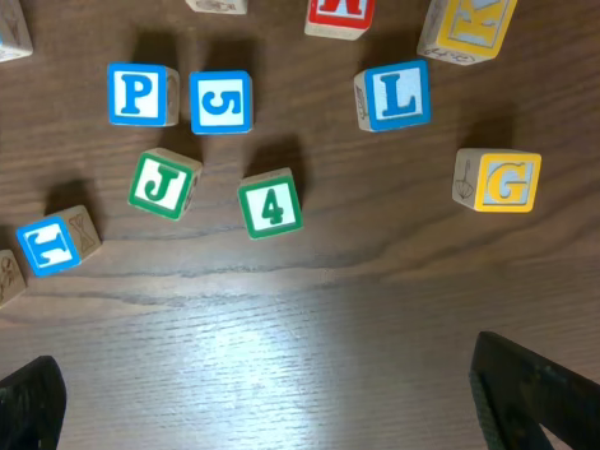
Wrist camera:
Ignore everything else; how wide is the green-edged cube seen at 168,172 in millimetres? roughly 31mm
